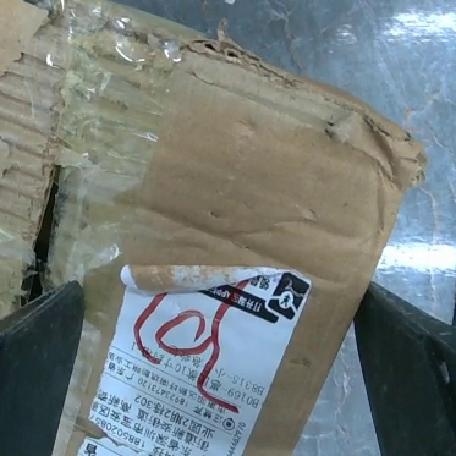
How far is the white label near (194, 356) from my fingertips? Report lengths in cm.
roughly 2.2 cm
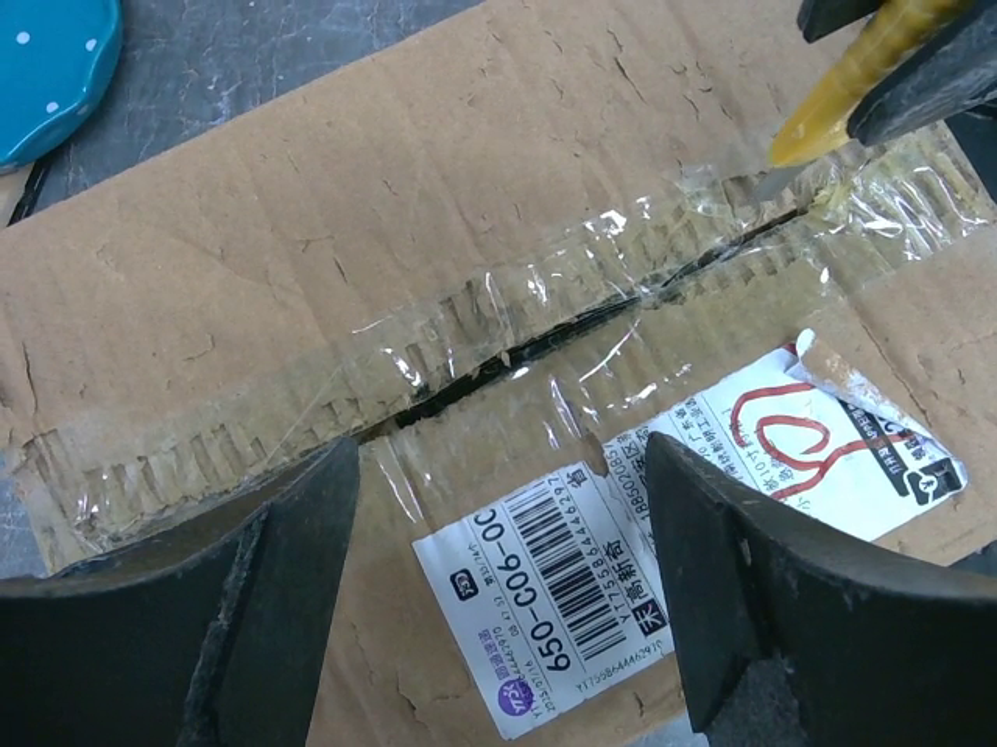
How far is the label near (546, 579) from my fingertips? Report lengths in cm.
roughly 3.2 cm
